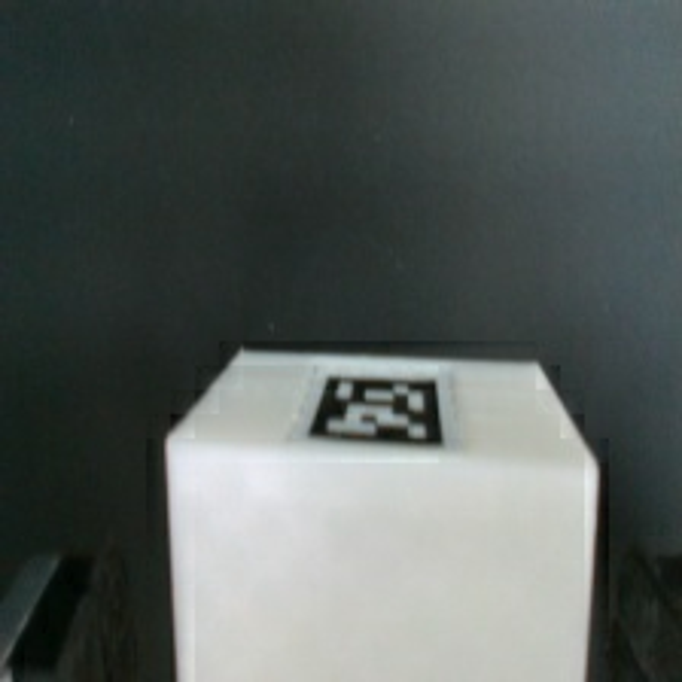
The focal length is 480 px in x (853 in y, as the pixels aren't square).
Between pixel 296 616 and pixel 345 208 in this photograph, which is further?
pixel 345 208

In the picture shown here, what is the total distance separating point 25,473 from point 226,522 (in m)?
0.068

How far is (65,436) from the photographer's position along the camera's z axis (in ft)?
0.350

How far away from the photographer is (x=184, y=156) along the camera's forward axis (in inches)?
3.76

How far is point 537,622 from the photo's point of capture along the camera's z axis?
0.216 ft

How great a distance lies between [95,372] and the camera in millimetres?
104

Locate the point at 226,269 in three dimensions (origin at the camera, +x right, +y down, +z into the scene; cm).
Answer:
(-2.4, -0.8, 9.7)

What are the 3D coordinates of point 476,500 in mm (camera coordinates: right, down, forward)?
(18, 13, 65)

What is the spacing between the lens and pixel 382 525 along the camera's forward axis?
0.067 meters

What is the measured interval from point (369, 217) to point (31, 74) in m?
0.070

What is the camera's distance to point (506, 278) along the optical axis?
9.1cm

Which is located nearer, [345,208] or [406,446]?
[406,446]

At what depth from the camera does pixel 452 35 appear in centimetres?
8.6

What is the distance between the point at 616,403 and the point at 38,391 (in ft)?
0.393

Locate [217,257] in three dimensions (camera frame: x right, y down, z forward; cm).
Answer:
(-2.6, -0.9, 9.7)

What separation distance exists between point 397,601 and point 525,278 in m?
0.044

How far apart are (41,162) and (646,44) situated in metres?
0.116

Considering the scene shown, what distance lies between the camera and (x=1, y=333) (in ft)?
0.346

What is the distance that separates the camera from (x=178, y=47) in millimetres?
93

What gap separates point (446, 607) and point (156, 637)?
0.073 meters
